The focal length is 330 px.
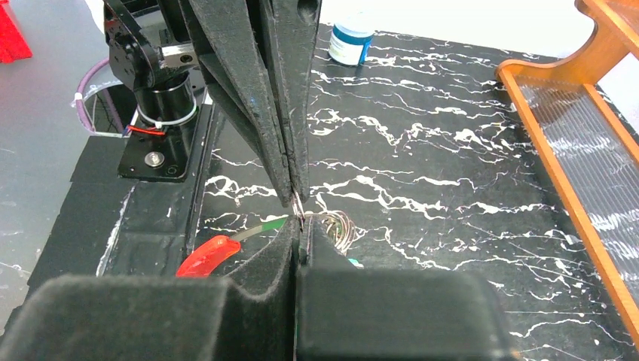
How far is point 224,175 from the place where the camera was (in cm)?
36.9

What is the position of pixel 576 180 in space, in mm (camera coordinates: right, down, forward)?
(371, -5, 466)

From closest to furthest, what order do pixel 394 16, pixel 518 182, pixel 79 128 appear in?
1. pixel 79 128
2. pixel 518 182
3. pixel 394 16

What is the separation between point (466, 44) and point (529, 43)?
15.1cm

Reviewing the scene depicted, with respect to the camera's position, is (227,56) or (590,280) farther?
(590,280)

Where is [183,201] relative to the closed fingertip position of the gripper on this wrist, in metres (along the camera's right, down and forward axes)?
(-0.136, 0.001, 0.194)

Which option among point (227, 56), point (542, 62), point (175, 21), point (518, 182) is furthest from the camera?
point (542, 62)

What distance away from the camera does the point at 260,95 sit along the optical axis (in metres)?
0.12

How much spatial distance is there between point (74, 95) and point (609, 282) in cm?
65.3

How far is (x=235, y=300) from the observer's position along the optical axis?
0.128 ft

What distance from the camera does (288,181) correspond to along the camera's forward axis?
14.2 cm

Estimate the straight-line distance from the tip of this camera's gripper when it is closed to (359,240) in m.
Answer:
0.21

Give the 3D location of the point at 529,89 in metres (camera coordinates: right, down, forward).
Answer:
(0.373, -0.169, 0.577)

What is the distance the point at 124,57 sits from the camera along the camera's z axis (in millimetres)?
288

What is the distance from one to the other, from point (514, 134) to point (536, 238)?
183 millimetres

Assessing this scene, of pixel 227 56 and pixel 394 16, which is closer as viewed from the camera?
pixel 227 56

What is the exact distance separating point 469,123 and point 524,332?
0.981 feet

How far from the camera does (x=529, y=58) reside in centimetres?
65.3

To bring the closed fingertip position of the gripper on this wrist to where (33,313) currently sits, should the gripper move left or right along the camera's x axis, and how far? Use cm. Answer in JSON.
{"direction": "left", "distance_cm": 2.0}

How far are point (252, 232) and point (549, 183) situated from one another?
413 mm

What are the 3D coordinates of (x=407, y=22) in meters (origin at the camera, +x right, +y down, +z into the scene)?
(0.165, -0.307, 0.616)

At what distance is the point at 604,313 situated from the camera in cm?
35.3

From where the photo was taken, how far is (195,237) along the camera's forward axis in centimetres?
32.2

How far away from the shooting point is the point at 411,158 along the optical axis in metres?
0.44

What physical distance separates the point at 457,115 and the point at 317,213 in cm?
29.4

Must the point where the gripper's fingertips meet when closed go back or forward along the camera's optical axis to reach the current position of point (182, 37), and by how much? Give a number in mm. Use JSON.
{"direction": "forward", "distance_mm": 143}

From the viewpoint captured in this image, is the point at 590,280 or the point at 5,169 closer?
the point at 5,169
